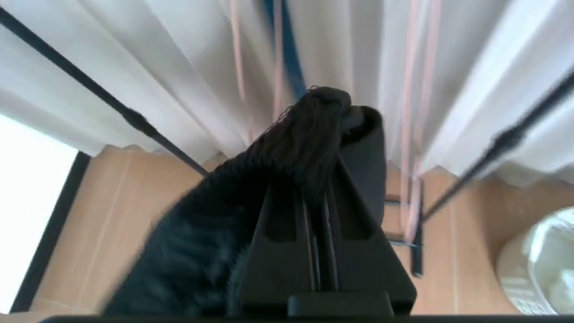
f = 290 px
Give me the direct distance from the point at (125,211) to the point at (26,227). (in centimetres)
41.7 centimetres.
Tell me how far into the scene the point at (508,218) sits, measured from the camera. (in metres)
1.147 metres.
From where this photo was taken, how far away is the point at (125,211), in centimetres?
154.7 centimetres.
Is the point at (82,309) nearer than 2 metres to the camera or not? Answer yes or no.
Yes.
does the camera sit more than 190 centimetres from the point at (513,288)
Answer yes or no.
No.
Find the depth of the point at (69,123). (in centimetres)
128.2 centimetres.
